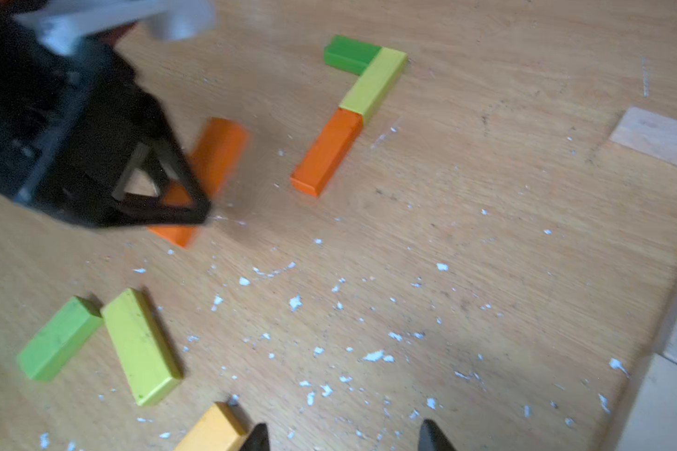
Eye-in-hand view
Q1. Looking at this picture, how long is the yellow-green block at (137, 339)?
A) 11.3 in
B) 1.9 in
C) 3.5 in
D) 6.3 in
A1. C

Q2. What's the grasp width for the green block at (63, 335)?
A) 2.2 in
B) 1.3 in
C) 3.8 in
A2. B

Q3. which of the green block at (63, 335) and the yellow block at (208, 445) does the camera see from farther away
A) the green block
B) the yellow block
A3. A

